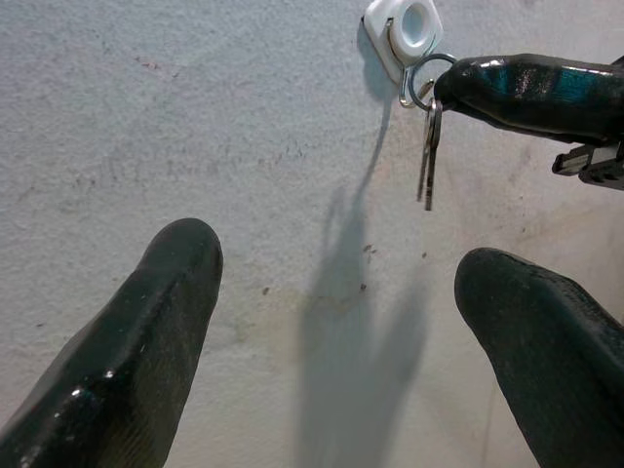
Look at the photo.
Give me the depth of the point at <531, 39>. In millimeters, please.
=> 258
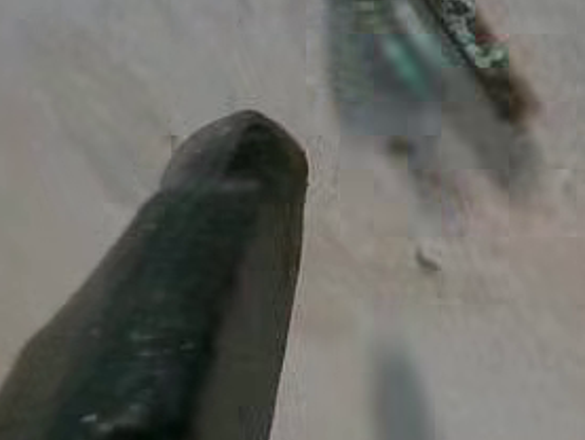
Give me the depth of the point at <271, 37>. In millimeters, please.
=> 138
